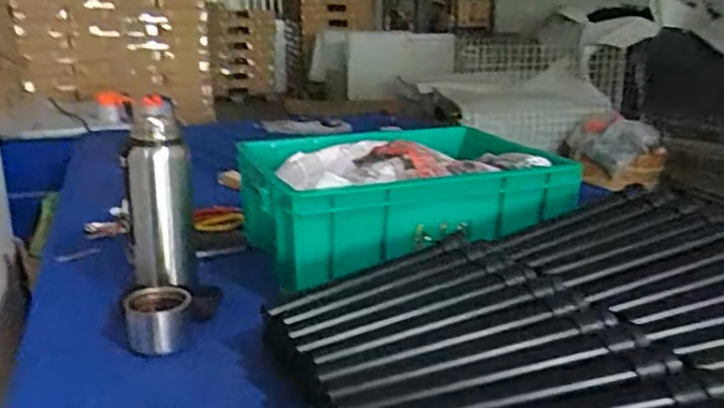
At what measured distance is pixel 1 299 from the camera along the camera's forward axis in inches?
59.28

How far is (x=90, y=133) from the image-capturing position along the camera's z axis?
69.35 inches

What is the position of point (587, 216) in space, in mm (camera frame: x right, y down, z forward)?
(262, 14, 744)

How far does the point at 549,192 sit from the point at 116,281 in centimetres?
57.5

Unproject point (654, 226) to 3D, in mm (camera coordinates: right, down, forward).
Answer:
(319, 24, 695)

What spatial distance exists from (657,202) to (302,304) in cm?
44.8

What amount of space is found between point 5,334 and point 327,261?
1142 millimetres

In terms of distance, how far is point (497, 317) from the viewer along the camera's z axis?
55.0 cm

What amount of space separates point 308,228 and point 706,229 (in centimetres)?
42.1

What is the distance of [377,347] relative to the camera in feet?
1.72

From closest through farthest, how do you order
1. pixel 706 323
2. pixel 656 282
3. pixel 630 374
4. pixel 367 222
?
pixel 630 374
pixel 706 323
pixel 656 282
pixel 367 222

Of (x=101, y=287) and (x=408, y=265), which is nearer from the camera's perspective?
(x=408, y=265)

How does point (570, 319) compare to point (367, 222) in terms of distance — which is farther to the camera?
point (367, 222)

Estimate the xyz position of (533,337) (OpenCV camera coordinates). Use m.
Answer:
(0.139, 0.109, 0.518)

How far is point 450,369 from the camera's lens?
1.607 ft

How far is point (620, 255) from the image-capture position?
0.65 m

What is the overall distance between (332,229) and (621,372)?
0.35m

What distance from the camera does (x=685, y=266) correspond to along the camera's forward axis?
607 millimetres

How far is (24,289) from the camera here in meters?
1.51

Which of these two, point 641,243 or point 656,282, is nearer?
point 656,282

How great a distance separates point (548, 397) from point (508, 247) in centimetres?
25.7

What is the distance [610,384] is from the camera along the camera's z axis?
0.45m

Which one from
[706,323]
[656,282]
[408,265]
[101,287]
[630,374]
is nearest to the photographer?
[630,374]
